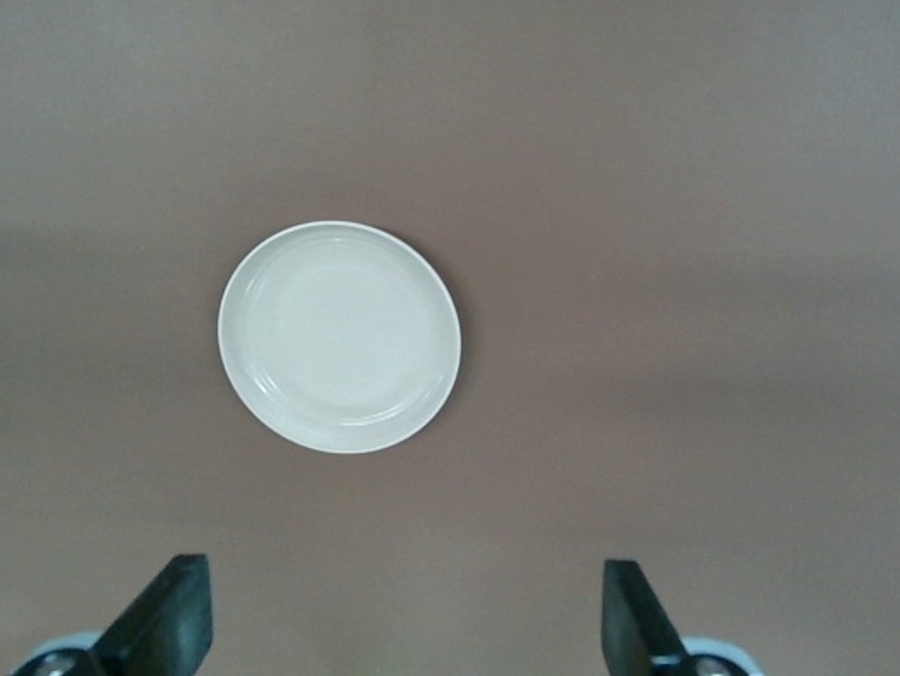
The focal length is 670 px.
The breadth of the beige plate at (341, 336) is about 199mm.
The distance between the lens and the beige plate at (341, 336) is 564mm.
